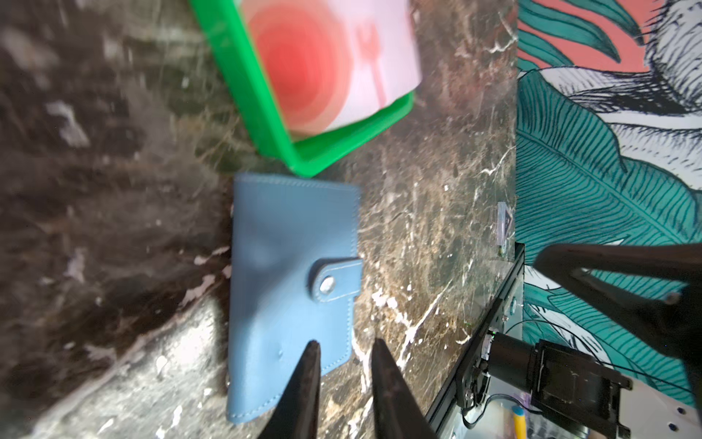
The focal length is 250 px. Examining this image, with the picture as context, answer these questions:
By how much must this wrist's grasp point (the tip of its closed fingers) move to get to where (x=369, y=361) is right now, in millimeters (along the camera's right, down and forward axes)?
(21, 61, 102)

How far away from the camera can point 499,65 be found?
0.376m

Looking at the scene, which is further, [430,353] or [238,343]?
[430,353]

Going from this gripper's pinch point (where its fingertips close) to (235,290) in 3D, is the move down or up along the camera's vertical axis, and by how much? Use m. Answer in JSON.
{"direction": "up", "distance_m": 0.019}

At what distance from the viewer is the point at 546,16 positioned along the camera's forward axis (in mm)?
451

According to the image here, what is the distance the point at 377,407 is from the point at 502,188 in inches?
17.83

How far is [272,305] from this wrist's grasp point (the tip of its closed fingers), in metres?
0.038

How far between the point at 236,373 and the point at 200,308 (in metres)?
0.031

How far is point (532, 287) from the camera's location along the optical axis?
602 millimetres

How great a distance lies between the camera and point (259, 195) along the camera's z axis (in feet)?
0.342

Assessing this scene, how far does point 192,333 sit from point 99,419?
35 mm

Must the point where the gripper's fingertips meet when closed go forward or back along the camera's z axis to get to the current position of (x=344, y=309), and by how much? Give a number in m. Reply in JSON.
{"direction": "forward", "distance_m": 0.047}

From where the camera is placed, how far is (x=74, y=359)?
3.24 inches

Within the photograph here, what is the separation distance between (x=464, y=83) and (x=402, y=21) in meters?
0.211

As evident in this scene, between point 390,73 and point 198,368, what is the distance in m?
0.153

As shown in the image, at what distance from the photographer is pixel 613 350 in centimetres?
52.7

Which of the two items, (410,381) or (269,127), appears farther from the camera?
(410,381)

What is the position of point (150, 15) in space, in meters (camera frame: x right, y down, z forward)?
(-0.071, -0.068, 0.090)

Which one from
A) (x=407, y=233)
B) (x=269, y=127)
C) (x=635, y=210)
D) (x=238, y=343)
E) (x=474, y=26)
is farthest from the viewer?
(x=635, y=210)

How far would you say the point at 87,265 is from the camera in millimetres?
83

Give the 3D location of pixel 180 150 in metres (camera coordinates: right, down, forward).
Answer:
(-0.066, -0.024, 0.099)

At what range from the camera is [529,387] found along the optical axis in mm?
323

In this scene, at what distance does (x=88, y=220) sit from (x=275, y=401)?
105 millimetres

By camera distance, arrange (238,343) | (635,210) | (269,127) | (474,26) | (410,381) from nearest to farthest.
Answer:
1. (269,127)
2. (238,343)
3. (410,381)
4. (474,26)
5. (635,210)

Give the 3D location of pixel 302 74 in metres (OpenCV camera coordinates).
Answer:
(-0.017, -0.052, 0.098)

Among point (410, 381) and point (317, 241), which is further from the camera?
point (410, 381)

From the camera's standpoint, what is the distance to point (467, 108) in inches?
11.86
